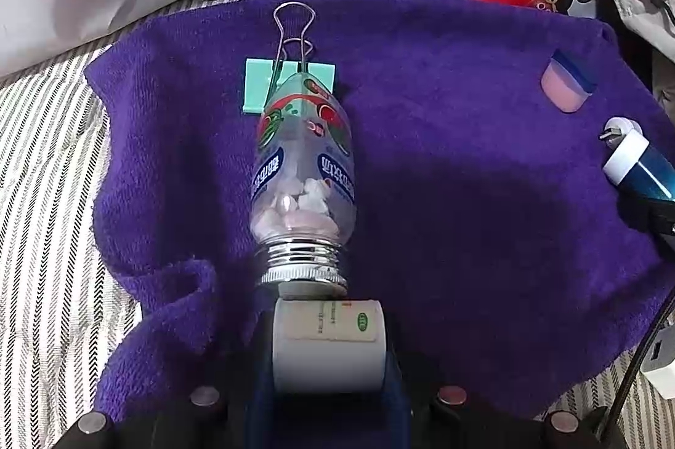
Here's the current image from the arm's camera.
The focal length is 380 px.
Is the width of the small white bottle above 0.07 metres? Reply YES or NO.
NO
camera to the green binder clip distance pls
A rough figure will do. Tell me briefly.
About 0.16 metres.
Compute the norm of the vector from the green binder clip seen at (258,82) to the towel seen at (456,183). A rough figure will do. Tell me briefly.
About 0.10 metres, straight-line.
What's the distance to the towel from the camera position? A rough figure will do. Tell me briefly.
I'd estimate 0.16 metres.
